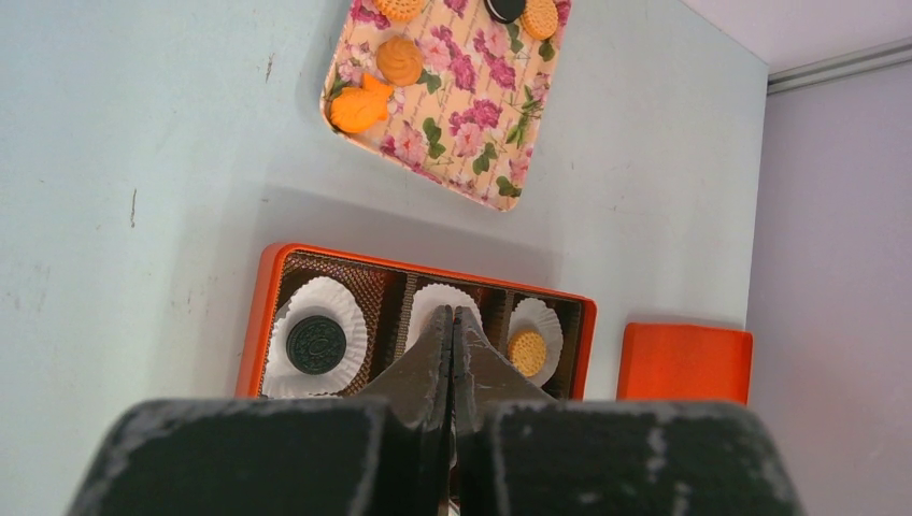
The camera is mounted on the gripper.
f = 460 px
To make the tan cookie near x=527, y=349's bounding box enclose the fish-shaped orange biscuit as well, do you extend it on the right or left side?
left
To put the tan cookie near x=527, y=349 on the opposite side of the fish-shaped orange biscuit in the camera's view, should it be moved left or right?
left
With the gripper at the image centre, which of its sides is less likely to bump the black cookie near x=314, y=346, right or left?
right
